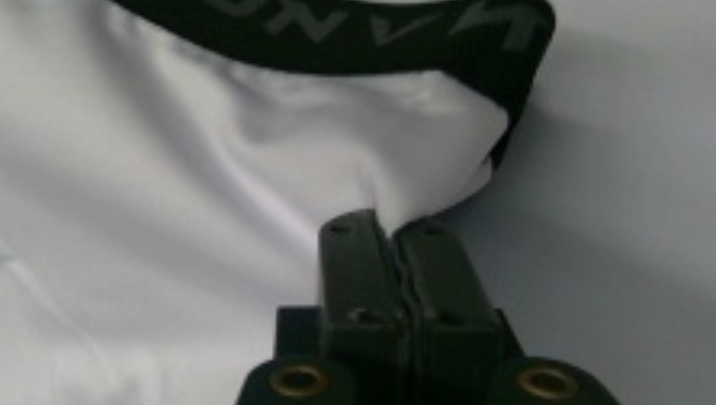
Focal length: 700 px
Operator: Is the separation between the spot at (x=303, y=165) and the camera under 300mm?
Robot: Yes.
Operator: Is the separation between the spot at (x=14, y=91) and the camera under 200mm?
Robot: Yes.
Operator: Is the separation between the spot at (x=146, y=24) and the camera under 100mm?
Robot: No.
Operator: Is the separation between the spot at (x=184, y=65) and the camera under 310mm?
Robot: Yes.
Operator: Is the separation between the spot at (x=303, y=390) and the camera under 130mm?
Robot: Yes.
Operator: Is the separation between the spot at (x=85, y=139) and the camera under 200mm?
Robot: Yes.
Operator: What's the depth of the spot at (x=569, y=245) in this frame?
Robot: 149mm.
